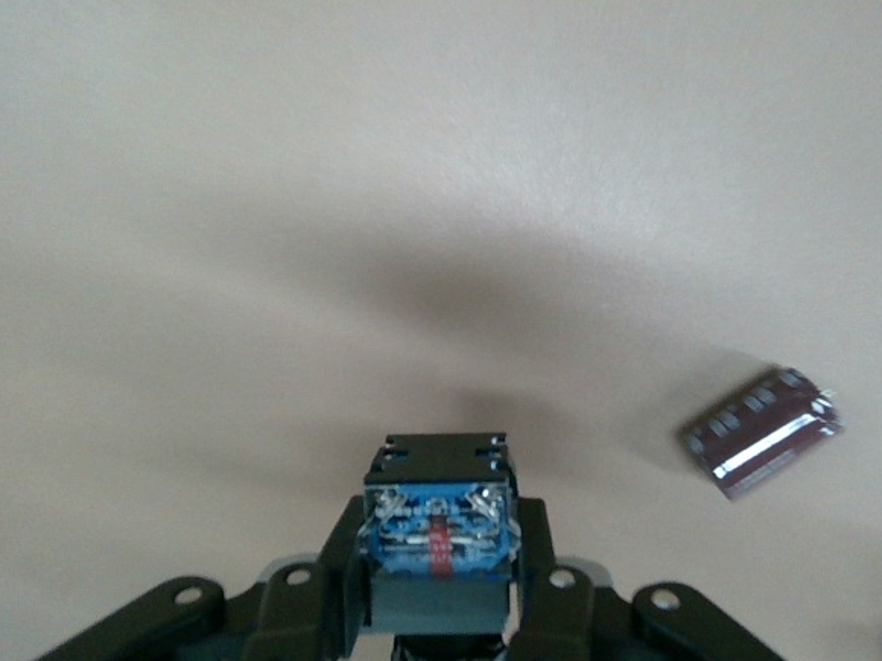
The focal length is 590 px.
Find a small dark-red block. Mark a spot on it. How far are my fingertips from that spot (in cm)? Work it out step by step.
Where the fingertips would meet: pixel (450, 532), depth ≈ 16.4 cm
Small dark-red block: pixel (759, 429), depth ≈ 22.2 cm
Forward = object depth - fingertip depth = 22.2 - 16.4 = 5.8 cm
Right of the fingertips ≈ 11.3 cm
Down from the fingertips ≈ -1.8 cm
Distance = √(forward² + right² + down²) = √(5.8² + 11.3² + (-1.8)²) = 12.8 cm
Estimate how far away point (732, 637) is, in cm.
9.9
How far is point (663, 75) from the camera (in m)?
0.224
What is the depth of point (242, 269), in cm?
24.2
